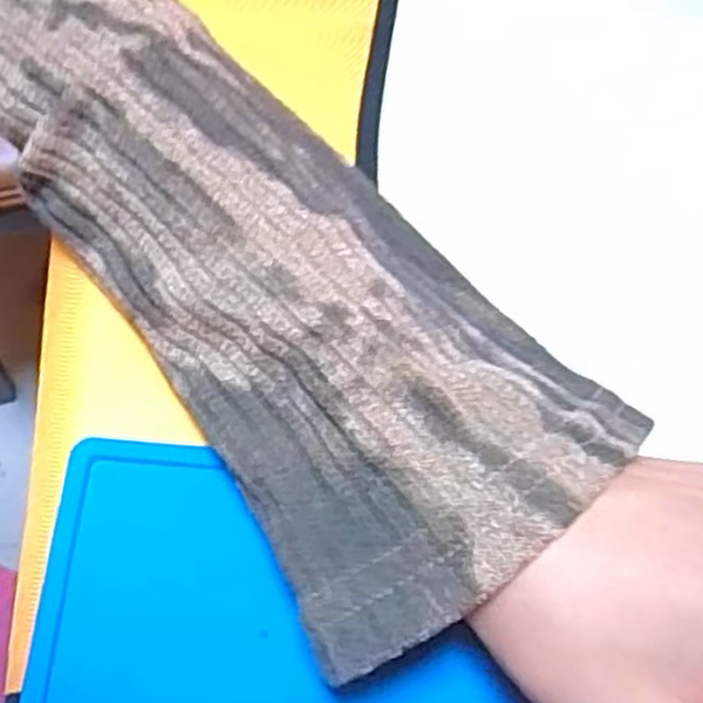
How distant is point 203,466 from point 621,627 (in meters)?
0.112

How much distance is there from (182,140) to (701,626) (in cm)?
16.0

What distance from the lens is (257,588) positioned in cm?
23.1

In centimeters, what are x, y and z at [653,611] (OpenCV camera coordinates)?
(5.9, 5.0, 17.8)

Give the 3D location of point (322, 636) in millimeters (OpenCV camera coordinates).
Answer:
(-6, 62, 199)

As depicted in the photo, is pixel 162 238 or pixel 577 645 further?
pixel 162 238

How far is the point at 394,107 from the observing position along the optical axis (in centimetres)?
52.0

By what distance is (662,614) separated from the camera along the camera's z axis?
177 millimetres

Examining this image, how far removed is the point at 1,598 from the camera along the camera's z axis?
1.313ft

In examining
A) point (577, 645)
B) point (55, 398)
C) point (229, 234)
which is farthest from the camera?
point (55, 398)

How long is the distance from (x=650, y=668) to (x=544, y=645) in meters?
0.022

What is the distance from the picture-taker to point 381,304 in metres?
0.213

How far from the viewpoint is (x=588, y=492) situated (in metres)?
0.194

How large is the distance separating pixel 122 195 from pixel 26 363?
0.937m

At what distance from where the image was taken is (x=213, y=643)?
0.227m

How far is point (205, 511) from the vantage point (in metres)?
0.236

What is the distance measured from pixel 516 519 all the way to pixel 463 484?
1.3 centimetres

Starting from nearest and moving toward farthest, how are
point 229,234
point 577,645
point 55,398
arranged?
point 577,645
point 229,234
point 55,398

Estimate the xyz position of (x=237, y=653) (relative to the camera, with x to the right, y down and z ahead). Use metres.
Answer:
(-0.029, 0.075, 0.226)

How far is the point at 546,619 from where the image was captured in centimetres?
19.0

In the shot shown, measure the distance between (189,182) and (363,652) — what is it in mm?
119

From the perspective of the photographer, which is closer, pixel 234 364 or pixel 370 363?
pixel 370 363

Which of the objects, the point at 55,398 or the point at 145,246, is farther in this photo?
the point at 55,398
